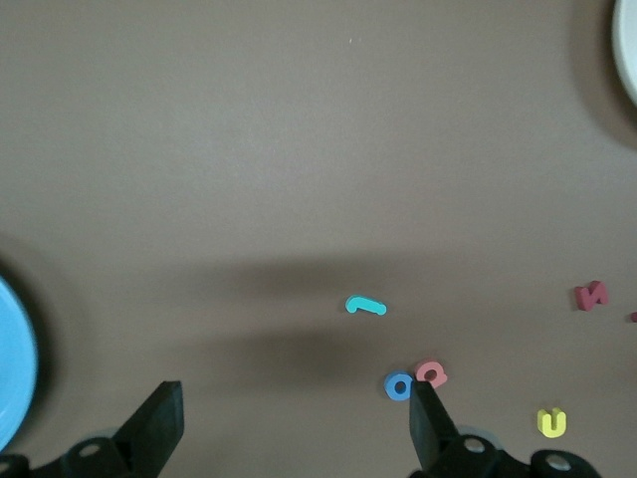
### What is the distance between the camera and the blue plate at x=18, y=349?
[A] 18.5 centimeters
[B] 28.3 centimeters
[B]

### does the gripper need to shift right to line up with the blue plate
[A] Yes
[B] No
[B]

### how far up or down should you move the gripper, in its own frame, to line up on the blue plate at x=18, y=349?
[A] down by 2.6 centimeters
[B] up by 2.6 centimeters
[A]

